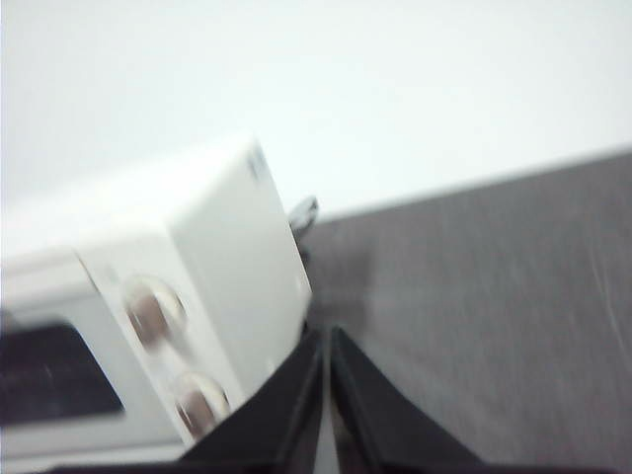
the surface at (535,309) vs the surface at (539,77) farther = the surface at (539,77)
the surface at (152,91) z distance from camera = 0.703 m
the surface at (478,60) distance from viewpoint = 0.625 m
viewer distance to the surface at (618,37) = 0.589 m
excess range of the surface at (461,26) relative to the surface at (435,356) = 0.216 m
